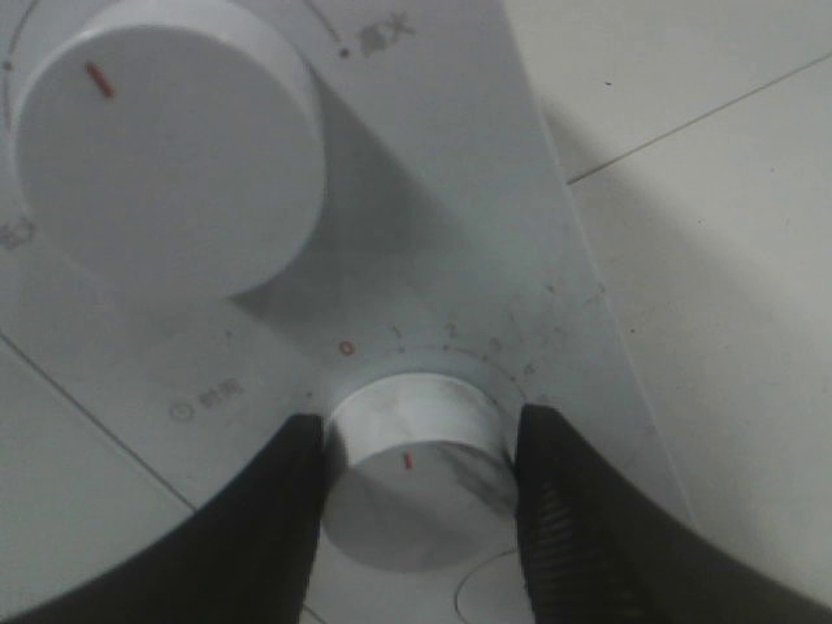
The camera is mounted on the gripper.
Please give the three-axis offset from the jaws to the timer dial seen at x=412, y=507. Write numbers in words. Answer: Zero centimetres left; zero centimetres down; one centimetre back
